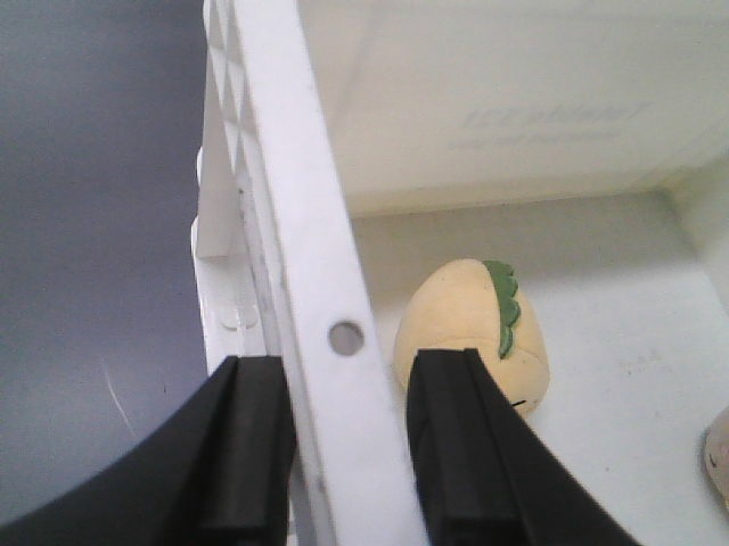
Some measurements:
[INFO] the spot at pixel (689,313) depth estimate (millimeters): 402
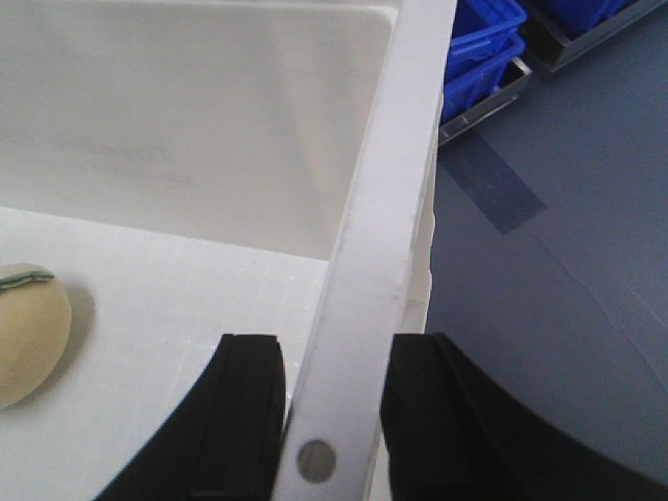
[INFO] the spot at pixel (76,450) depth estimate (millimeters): 317
